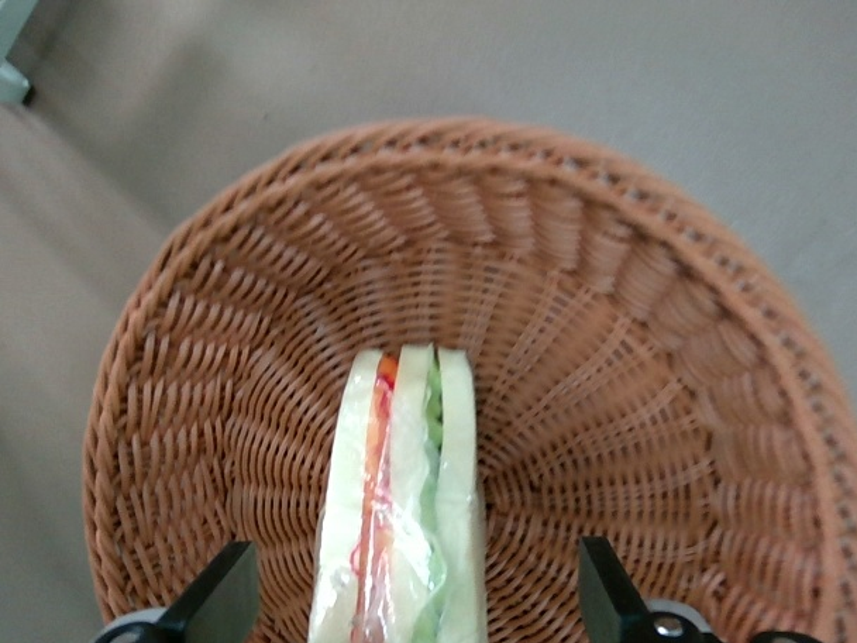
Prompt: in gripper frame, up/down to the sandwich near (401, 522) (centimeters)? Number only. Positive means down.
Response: 0.5

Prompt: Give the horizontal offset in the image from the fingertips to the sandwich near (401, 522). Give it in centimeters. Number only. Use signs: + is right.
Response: -0.5

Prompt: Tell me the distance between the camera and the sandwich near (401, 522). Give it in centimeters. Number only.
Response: 17.4

